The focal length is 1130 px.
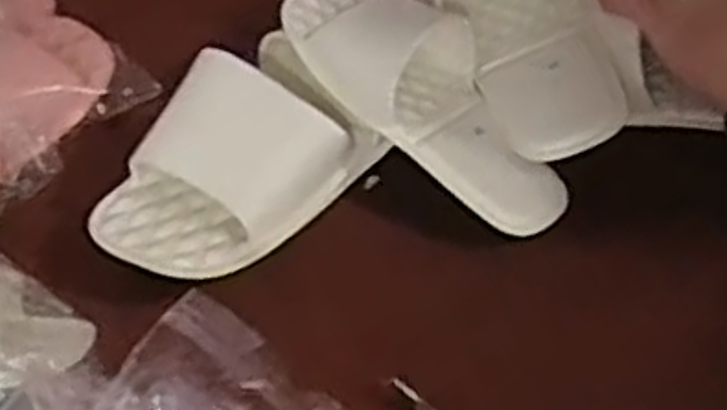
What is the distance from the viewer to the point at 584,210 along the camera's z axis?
702 mm

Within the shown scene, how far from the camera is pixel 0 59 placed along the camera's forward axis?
795 millimetres

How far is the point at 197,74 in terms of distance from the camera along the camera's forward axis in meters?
0.705

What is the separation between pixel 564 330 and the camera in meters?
0.642

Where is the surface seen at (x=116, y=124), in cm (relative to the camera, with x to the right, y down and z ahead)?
(-16.8, -5.5, 77.7)

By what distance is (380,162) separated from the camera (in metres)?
0.722

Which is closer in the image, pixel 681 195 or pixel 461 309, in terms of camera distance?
pixel 461 309

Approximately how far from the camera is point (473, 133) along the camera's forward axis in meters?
0.715

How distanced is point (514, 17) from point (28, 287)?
0.366 metres

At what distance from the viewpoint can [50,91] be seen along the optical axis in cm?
77.2

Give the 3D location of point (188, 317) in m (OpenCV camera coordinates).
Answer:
(-0.080, 0.051, 0.521)

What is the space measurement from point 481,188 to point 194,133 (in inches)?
7.01

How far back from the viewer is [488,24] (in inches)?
31.13

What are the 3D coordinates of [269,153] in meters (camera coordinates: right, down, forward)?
(-0.056, -0.031, 0.684)

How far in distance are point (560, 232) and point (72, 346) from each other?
294mm

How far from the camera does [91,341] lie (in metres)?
0.626

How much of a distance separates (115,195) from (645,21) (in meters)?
0.360

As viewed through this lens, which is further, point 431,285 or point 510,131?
point 510,131

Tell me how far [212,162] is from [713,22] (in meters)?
0.332

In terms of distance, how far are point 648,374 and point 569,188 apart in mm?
136

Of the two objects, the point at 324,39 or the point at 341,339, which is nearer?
the point at 341,339
